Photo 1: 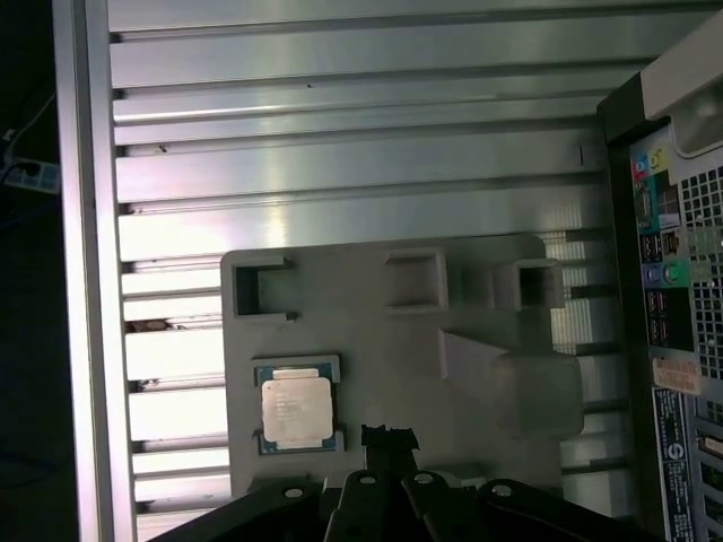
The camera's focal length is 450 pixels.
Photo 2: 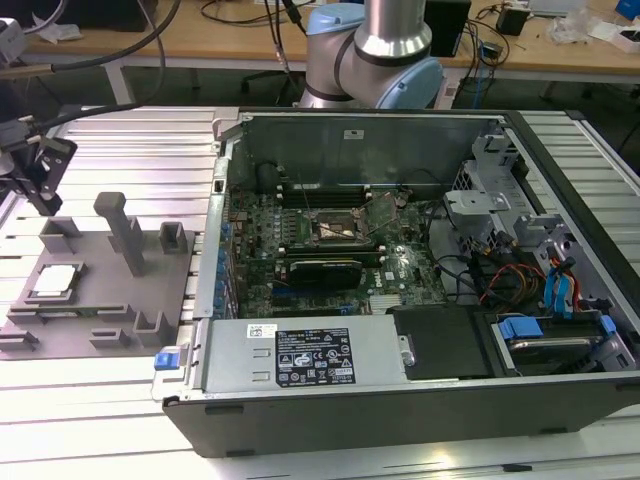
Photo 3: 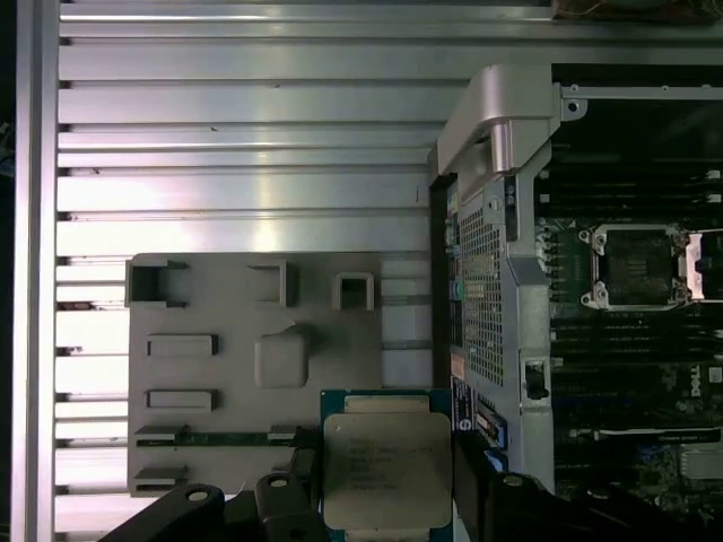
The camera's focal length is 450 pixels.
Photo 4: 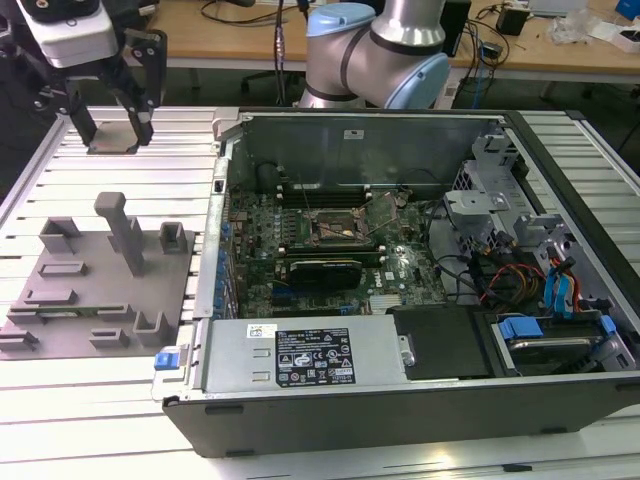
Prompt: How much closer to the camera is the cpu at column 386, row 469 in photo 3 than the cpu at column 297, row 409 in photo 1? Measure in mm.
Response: 134 mm

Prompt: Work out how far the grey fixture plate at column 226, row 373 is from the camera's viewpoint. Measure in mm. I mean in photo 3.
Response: approx. 385 mm

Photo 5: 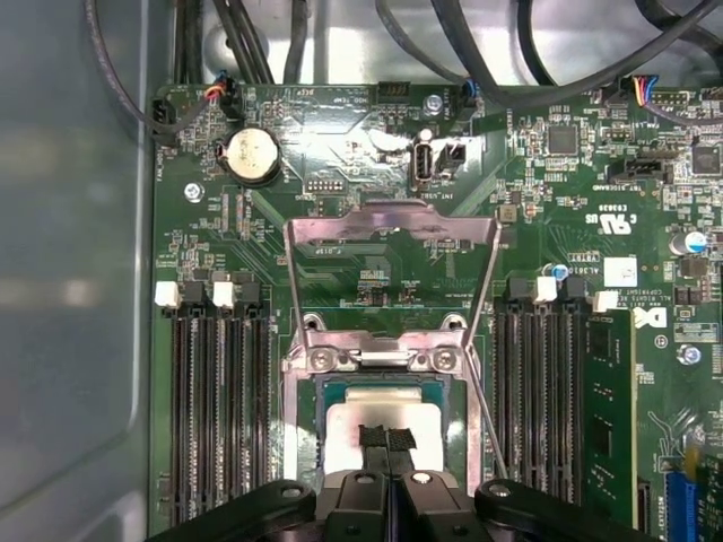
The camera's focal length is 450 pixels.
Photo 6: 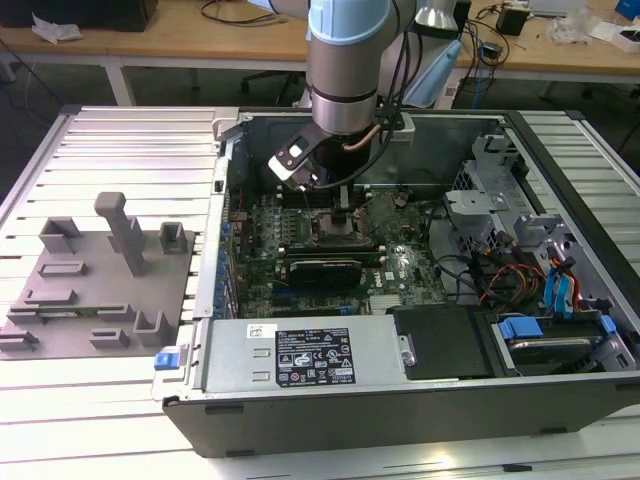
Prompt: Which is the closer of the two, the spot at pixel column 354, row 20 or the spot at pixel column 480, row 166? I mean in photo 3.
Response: the spot at pixel column 480, row 166

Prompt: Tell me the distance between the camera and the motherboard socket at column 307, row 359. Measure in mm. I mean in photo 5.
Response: approx. 171 mm

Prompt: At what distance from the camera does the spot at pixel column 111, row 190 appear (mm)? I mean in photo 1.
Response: approx. 301 mm

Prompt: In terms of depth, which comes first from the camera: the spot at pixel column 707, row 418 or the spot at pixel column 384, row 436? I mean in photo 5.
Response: the spot at pixel column 384, row 436

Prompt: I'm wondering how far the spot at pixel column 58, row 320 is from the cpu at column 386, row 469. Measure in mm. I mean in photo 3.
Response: approx. 369 mm

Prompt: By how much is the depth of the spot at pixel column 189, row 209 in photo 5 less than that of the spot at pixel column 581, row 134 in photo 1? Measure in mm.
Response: 134 mm

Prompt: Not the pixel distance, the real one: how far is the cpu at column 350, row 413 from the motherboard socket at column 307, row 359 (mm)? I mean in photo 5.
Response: approx. 26 mm

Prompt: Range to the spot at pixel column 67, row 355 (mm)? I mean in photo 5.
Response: approx. 129 mm

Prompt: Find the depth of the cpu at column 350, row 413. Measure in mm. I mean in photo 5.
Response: approx. 166 mm

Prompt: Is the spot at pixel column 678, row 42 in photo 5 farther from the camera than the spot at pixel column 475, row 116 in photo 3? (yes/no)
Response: no

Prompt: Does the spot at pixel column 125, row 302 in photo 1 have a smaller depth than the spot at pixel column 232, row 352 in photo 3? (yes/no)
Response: yes

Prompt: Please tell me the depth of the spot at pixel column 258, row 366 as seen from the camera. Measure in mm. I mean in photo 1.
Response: approx. 281 mm

